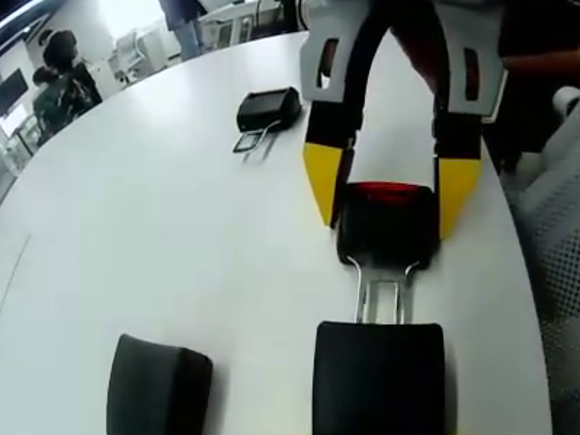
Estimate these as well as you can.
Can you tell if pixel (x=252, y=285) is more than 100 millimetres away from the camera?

yes

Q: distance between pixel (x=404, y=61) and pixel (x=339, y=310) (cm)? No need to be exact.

Close to 32 centimetres.

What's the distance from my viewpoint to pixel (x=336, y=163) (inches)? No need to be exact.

That's 6 inches.

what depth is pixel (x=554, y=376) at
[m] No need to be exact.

Its depth is about 0.10 metres.

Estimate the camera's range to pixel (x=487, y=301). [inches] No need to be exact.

5 inches, roughly.

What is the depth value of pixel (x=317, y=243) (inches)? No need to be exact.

Close to 7 inches.

